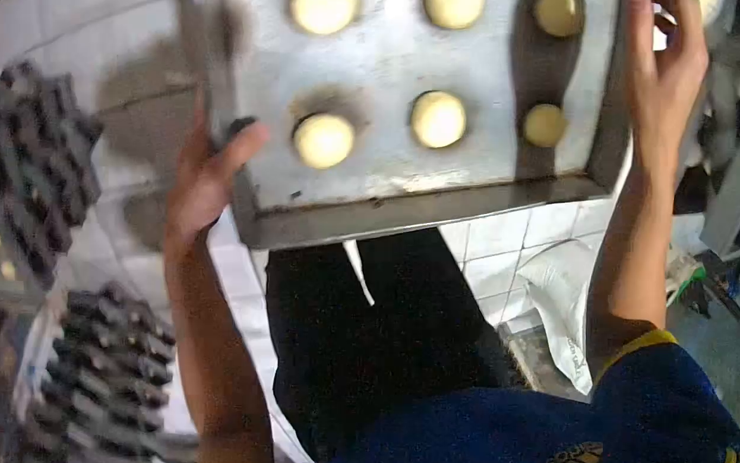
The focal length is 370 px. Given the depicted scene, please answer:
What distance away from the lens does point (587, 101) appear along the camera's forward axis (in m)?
0.372

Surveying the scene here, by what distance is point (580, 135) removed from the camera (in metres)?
0.399

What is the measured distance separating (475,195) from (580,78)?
193mm

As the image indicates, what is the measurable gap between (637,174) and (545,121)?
15.5cm

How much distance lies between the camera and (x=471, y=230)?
4.799ft

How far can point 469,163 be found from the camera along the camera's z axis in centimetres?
40.0

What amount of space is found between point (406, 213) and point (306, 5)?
0.742 feet

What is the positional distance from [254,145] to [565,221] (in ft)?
5.294

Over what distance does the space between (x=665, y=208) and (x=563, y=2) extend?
228mm

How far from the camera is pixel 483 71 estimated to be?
1.108 ft

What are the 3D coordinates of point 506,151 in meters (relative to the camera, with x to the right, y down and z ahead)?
(0.155, -0.091, 0.397)

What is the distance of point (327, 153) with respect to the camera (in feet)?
1.114

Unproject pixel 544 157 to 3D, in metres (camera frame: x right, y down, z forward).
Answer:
(0.214, -0.090, 0.413)

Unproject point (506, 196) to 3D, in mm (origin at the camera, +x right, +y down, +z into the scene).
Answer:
(167, -42, 433)

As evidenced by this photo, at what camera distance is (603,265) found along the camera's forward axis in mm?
329

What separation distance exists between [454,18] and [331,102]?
138 millimetres

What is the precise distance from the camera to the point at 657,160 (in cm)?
22.8

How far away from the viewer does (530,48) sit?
32.3 centimetres
